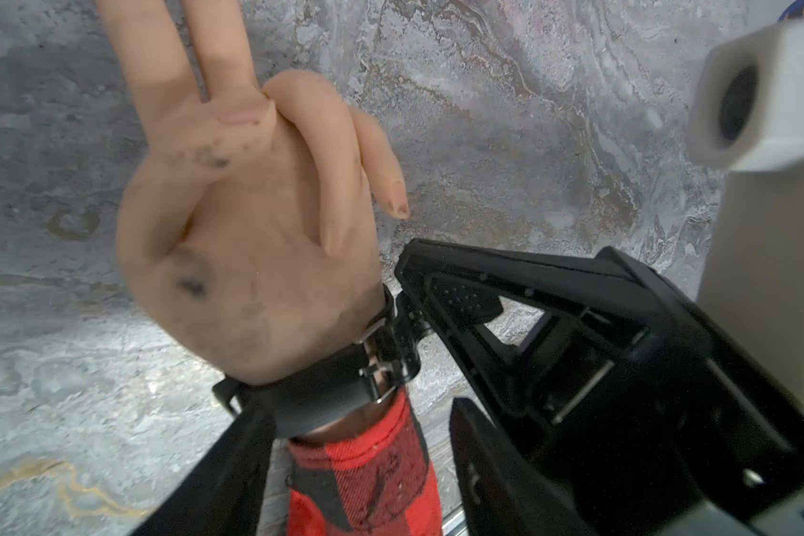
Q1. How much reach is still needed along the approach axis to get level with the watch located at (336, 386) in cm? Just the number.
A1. 1.6

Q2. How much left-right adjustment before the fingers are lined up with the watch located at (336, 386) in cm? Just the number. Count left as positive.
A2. 0.9

